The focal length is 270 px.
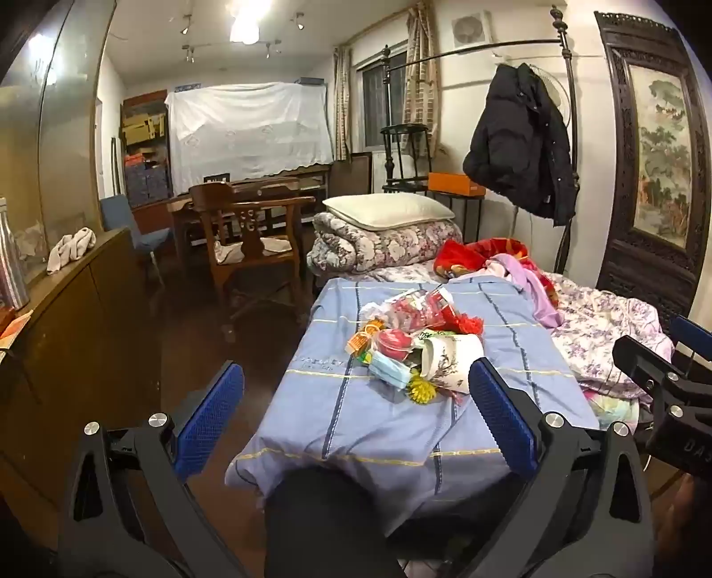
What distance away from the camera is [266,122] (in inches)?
107.06

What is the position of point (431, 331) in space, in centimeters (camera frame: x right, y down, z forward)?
(11.7, 7.5, 41.3)

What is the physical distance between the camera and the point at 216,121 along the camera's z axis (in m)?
2.399

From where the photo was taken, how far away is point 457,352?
1.114 feet

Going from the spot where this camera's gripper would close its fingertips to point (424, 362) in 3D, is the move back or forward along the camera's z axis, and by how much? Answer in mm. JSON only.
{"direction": "forward", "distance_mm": 217}

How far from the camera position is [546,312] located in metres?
0.708

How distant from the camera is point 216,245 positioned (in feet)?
4.156

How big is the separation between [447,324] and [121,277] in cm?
104.7

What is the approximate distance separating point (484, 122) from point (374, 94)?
217.0 cm

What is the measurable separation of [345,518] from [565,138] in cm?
148.8

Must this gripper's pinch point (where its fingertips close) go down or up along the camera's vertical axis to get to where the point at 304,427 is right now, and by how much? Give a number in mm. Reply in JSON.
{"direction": "down", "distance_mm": 151}

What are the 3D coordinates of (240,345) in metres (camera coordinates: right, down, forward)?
(-0.592, 0.314, 1.278)

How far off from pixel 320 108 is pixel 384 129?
1794 millimetres

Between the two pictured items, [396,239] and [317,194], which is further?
[317,194]

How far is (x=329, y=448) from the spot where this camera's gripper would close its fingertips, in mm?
231

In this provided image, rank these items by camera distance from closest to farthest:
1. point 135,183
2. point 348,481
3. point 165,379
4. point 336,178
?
point 348,481 < point 165,379 < point 135,183 < point 336,178

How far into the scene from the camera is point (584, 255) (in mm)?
1198

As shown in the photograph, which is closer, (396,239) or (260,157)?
(396,239)

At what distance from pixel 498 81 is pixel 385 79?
55.25 inches

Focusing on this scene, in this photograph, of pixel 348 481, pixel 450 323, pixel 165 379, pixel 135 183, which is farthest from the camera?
pixel 135 183

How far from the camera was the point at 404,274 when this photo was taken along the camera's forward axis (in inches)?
45.21

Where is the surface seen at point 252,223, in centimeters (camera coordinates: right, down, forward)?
(-44.4, -25.6, 109.1)

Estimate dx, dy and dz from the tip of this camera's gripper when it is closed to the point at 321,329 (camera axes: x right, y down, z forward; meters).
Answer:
(-0.070, 0.054, 0.399)

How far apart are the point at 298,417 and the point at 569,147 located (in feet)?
4.824

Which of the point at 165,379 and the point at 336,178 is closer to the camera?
the point at 165,379

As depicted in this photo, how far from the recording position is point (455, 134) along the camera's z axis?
177.4cm

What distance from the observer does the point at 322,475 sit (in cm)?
28.3
